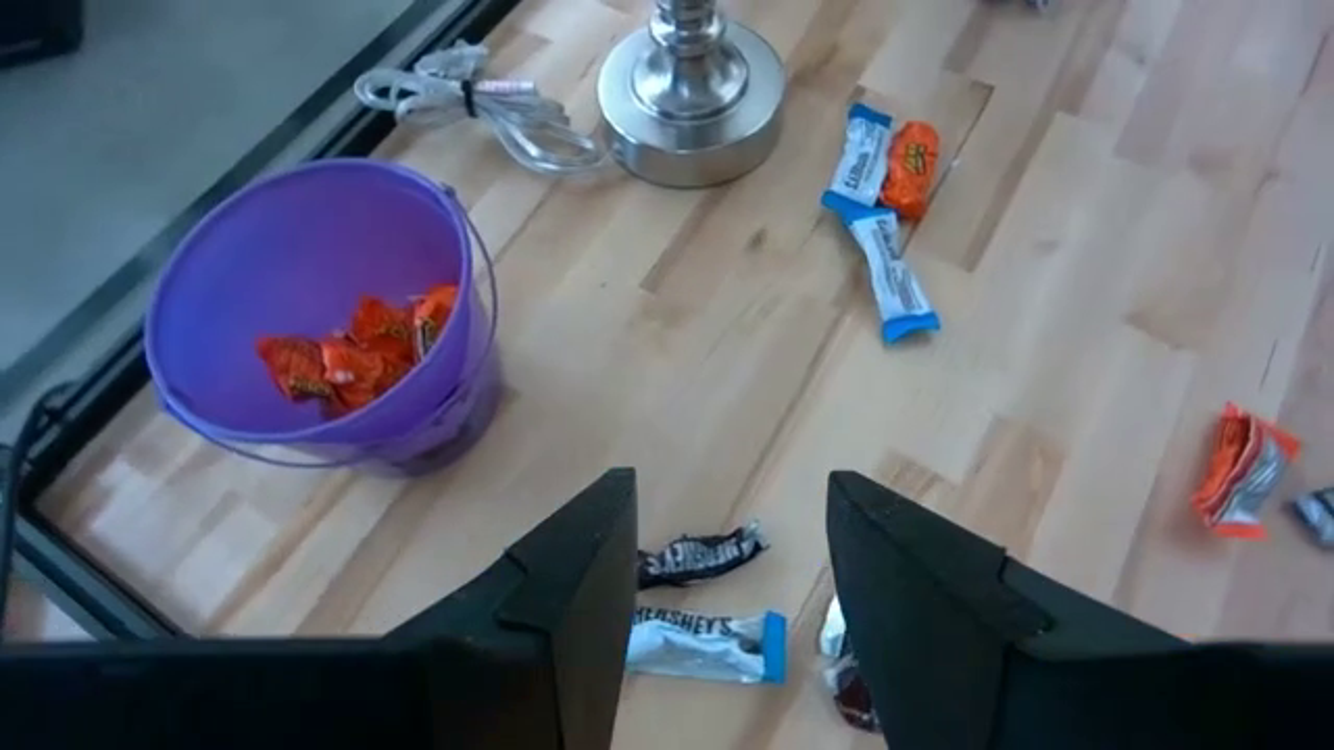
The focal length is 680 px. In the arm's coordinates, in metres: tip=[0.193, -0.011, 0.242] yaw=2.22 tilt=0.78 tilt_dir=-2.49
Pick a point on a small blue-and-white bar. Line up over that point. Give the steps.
Small blue-and-white bar: at (707, 644)
Going straight down, the gripper lands at: (700, 624)
Gap right in the image ≈ 0.003 m
Gap up in the image ≈ -0.010 m
Image right, in the arm's axes = (cos(yaw), sin(yaw)) = (cos(2.22), sin(2.22)) = (-0.605, 0.797)
Image up, in the arm's axes = (-sin(yaw), cos(yaw)) = (-0.797, -0.605)
Move = gap right * image right + gap up * image up = 0.003 * (-0.605, 0.797) + (-0.010) * (-0.797, -0.605) = (0.006, 0.008) m
Goal = tip + move = (0.193, -0.011) + (0.006, 0.008) = (0.199, -0.003) m
Distance to move = sqrt(0.006^2 + 0.008^2) = 0.010 m
Lined up before moving (within 0.02 m)? 0.010 < 0.02, so yes
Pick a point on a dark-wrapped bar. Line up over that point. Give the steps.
Dark-wrapped bar: at (703, 557)
Going straight down, the gripper lands at: (700, 624)
Gap right in the image ≈ 0.002 m
Gap up in the image ≈ 0.032 m
Image right, in the arm's axes = (cos(yaw), sin(yaw)) = (cos(2.22), sin(2.22)) = (-0.605, 0.797)
Image up, in the arm's axes = (-sin(yaw), cos(yaw)) = (-0.797, -0.605)
Move = gap right * image right + gap up * image up = 0.002 * (-0.605, 0.797) + 0.032 * (-0.797, -0.605) = (-0.027, -0.018) m
Goal = tip + move = (0.193, -0.011) + (-0.027, -0.018) = (0.166, -0.029) m
Distance to move = sqrt((-0.027)^2 + (-0.018)^2) = 0.032 m
Lined up before moving (within 0.02 m)? 0.032 >= 0.02, so no
